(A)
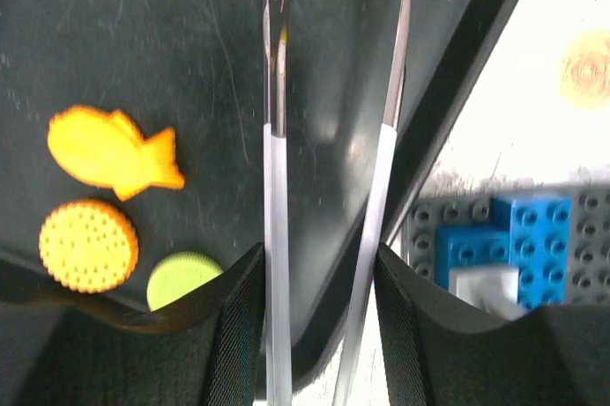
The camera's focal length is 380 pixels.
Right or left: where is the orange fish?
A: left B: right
A
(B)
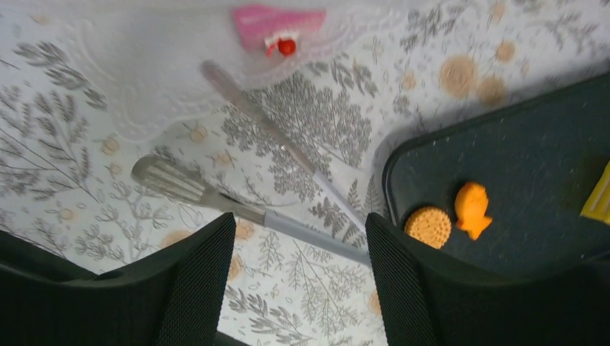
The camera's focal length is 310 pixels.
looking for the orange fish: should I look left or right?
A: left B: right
B
